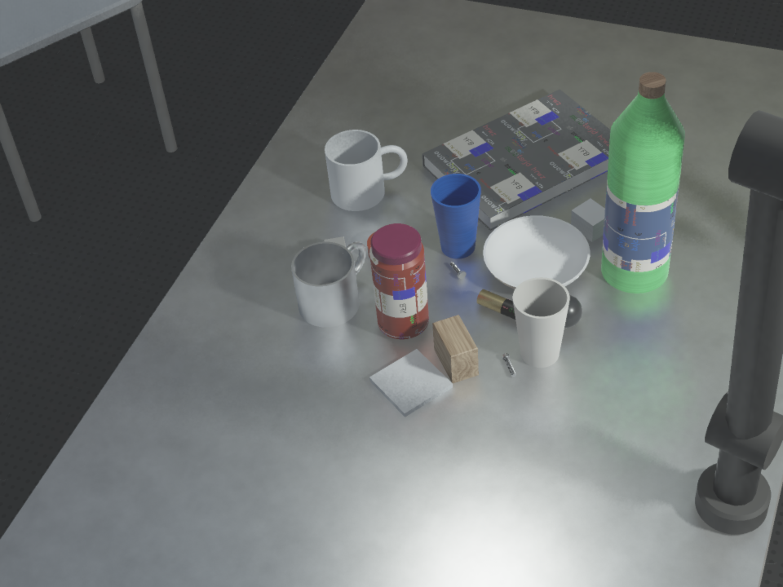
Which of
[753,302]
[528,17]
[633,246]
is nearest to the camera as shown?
[753,302]

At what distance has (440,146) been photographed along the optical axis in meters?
1.87

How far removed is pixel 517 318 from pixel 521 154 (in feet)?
1.23

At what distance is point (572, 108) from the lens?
6.278 ft

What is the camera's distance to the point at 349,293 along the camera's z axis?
1653 mm

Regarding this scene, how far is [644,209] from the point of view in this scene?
61.92 inches

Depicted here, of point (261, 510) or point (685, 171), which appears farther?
point (685, 171)

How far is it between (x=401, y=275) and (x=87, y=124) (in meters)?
1.98

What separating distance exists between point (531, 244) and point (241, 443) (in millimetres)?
484

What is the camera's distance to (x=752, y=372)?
1.22m

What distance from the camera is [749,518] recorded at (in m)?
1.40

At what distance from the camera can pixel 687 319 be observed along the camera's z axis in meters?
1.64

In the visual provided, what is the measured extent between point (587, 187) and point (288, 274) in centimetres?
44.3

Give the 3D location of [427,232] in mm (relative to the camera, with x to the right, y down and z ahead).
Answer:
(50, -84, 1786)

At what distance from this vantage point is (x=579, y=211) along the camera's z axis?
5.743ft

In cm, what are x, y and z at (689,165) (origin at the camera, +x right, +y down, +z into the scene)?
(42.6, -18.2, 184.4)

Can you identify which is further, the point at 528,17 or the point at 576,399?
the point at 528,17
